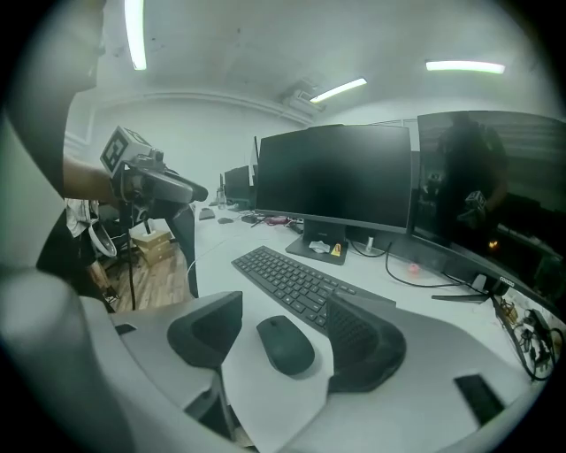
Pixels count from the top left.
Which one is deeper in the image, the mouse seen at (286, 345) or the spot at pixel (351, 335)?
Depth comparison of the spot at pixel (351, 335) and the mouse seen at (286, 345): the farther is the mouse seen at (286, 345).
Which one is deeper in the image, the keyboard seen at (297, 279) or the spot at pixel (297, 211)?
Depth comparison of the spot at pixel (297, 211) and the keyboard seen at (297, 279): the farther is the spot at pixel (297, 211).
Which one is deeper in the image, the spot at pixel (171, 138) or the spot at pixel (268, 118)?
Depth comparison of the spot at pixel (268, 118) and the spot at pixel (171, 138): the farther is the spot at pixel (268, 118).
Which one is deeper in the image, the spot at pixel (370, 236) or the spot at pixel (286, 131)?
Depth comparison of the spot at pixel (286, 131) and the spot at pixel (370, 236): the farther is the spot at pixel (286, 131).
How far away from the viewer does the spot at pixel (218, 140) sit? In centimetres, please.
The depth of the spot at pixel (218, 140) is 230.2 cm.
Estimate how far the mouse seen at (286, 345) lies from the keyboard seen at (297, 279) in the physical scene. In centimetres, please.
The 3D distance between the keyboard seen at (297, 279) and the mouse seen at (286, 345) comes to 16.4 cm.
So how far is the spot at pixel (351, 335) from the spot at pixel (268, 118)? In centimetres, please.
Taking depth into account, the spot at pixel (351, 335) and the spot at pixel (268, 118) are 385.9 cm apart.
